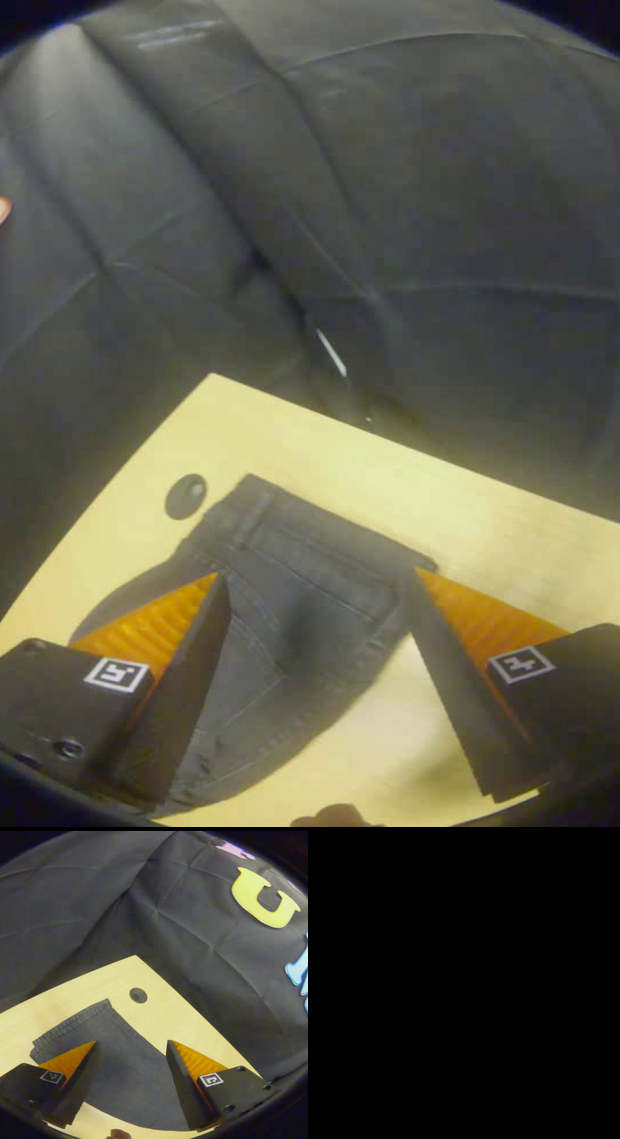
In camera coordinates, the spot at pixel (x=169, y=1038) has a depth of 35.3 cm.
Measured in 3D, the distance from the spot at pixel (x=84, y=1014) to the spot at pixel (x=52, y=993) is 10.8 cm.
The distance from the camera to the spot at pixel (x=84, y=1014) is 28.1 cm.
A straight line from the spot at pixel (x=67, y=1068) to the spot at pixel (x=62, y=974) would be 112.0 cm long.
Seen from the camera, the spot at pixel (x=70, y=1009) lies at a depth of 27.4 cm.
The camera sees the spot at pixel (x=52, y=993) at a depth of 27.4 cm.
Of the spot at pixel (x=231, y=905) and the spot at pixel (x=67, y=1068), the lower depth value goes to the spot at pixel (x=67, y=1068).
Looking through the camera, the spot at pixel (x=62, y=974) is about 93.6 cm away.
